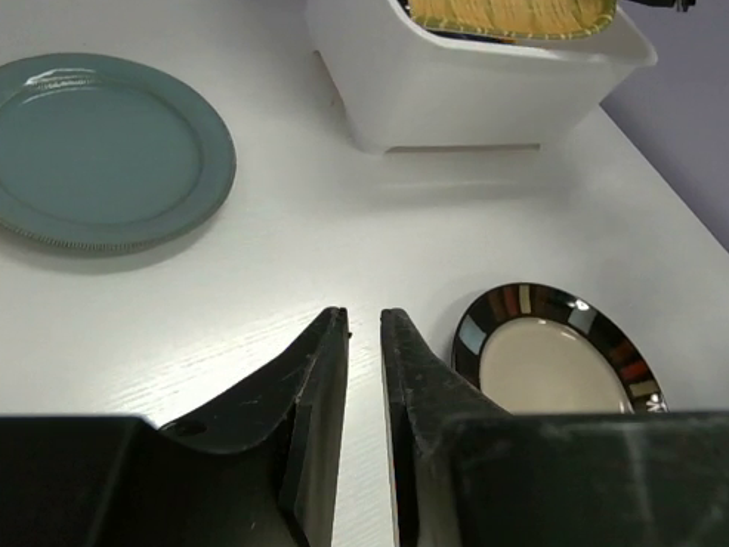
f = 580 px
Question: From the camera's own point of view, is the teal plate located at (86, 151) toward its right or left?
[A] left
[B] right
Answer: [A] left

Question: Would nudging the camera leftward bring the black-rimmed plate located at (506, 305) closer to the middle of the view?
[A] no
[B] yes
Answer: [A] no

